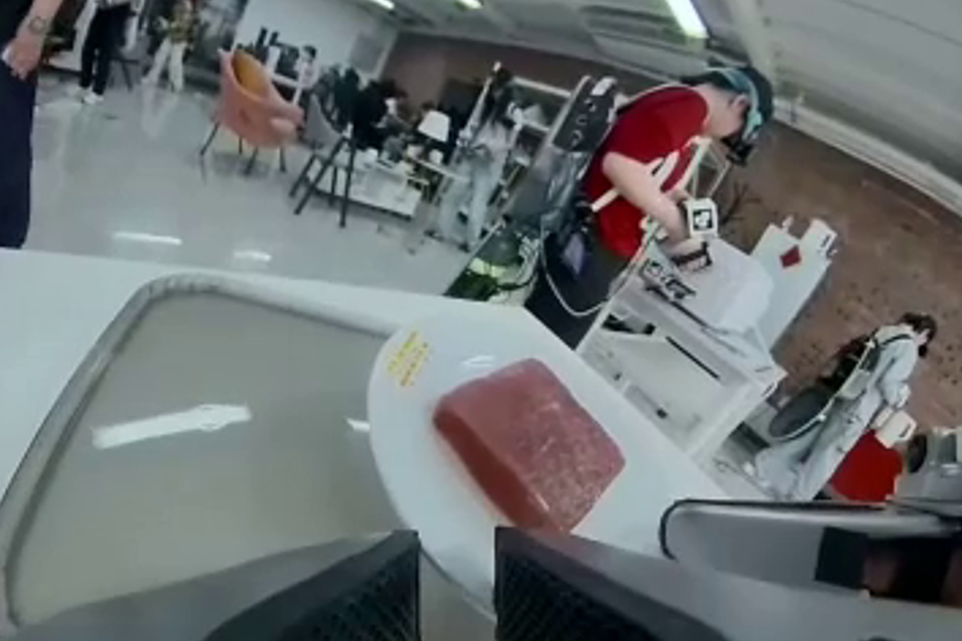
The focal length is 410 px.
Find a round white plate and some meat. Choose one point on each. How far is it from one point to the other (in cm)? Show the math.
Round white plate: pixel (441, 351), depth: about 15.2 cm
Meat: pixel (525, 438), depth: about 13.3 cm
Offset across the image: about 4.0 cm
Depth offset = 15.2 - 13.3 = 1.9 cm
Distance = sqrt(offset across the image^2 + depth offset^2) = sqrt(4.0^2 + 1.9^2) = 4.4 cm
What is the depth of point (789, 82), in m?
2.721
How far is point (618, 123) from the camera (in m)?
0.893
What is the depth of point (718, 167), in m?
3.201
